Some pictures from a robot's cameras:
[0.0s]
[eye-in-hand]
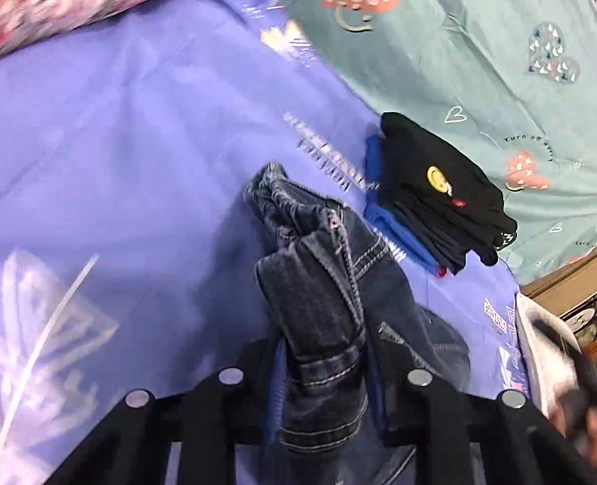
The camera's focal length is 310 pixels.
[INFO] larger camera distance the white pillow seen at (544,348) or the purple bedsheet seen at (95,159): the white pillow
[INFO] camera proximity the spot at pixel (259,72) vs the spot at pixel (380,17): the spot at pixel (259,72)
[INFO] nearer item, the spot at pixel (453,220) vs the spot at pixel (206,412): the spot at pixel (206,412)
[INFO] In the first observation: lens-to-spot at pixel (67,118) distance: 0.201 metres
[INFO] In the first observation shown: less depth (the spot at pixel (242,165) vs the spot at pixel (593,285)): the spot at pixel (242,165)
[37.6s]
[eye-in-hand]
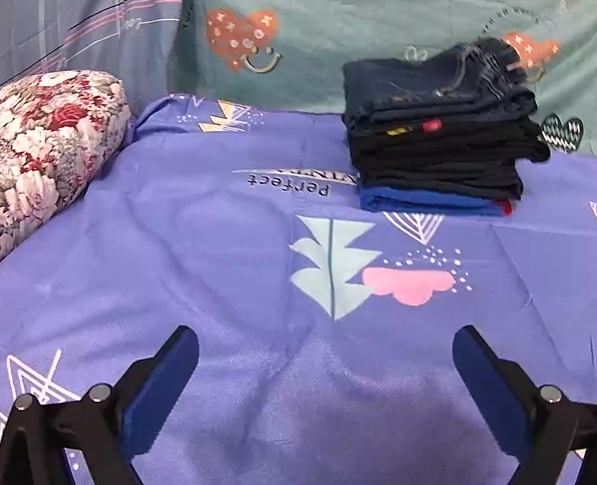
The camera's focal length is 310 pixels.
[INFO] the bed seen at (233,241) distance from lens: 0.323 metres
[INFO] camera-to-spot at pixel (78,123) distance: 0.400 metres
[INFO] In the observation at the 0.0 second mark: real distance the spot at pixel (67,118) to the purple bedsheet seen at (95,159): 0.053 metres
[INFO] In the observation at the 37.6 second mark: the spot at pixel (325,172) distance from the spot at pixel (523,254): 0.276 metres
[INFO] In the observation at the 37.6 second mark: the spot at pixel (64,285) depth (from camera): 0.267 metres
